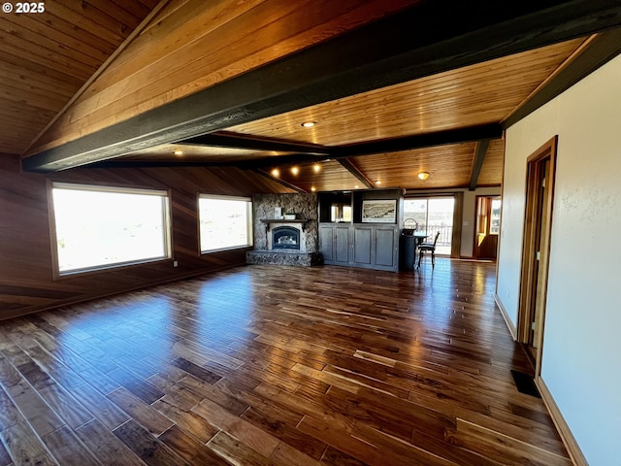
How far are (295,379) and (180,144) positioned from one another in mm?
3292

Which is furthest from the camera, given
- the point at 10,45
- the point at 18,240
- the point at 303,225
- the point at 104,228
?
the point at 303,225

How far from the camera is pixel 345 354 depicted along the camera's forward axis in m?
2.66

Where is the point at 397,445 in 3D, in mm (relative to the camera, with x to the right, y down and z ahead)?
(547, 1337, 1638)

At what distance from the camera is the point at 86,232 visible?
4.43 m

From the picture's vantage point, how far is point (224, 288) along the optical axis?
4953 mm

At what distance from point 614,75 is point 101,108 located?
3.71 m

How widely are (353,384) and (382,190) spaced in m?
5.45

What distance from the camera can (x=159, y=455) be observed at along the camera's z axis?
1.57m

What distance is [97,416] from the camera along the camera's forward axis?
188cm

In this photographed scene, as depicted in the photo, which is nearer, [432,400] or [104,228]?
[432,400]

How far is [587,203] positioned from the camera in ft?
5.27

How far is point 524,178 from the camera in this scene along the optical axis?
2977mm

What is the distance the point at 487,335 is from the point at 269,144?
4137 mm

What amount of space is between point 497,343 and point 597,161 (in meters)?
2.17

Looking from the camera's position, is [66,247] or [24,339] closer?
[24,339]

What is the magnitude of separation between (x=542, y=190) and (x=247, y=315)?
3825 millimetres

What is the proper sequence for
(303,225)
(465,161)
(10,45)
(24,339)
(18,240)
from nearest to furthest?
(10,45)
(24,339)
(18,240)
(465,161)
(303,225)

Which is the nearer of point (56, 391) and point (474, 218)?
point (56, 391)

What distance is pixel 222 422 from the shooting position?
1.82 meters

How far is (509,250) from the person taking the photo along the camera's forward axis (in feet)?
11.3

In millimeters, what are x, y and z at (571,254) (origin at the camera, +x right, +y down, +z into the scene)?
(1793, 150, 1781)

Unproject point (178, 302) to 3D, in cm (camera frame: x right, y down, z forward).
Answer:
(-215, 112, 421)
